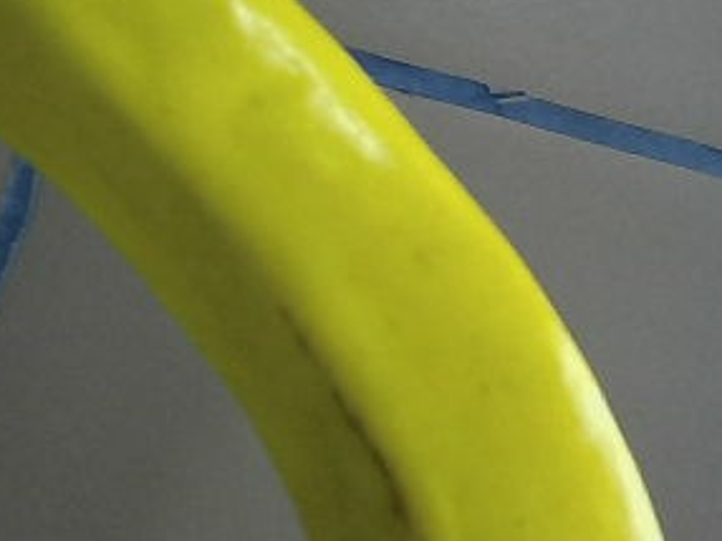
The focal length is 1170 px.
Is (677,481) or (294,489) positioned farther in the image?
(677,481)

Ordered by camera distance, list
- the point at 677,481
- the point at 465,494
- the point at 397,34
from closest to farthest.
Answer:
1. the point at 465,494
2. the point at 677,481
3. the point at 397,34

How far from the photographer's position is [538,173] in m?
0.36

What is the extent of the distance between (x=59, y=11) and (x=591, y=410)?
75mm

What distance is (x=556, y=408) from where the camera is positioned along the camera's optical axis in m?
0.13

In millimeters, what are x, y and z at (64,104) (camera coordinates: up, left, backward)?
(19, 34, -134)

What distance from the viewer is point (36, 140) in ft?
0.46

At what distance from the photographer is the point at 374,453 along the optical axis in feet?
0.41

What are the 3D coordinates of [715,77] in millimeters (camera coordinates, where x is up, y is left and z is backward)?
(64, -119, -381)

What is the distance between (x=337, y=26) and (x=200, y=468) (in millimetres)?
138

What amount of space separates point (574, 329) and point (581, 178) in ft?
0.16

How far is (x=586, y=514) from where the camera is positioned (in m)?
0.12

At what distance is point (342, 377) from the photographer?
0.13 metres

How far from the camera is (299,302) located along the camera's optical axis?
127 millimetres

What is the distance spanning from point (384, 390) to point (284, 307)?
0.047ft

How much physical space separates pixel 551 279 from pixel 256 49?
227 mm

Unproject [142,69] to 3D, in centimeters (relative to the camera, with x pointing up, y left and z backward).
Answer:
(2.3, 2.5, -13.1)

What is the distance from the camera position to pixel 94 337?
1.029ft

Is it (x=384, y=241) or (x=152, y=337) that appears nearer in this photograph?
(x=384, y=241)

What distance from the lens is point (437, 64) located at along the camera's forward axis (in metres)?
0.36

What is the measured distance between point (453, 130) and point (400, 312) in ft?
0.77

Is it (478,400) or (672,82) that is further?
(672,82)

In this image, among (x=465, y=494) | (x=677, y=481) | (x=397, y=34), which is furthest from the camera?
(x=397, y=34)
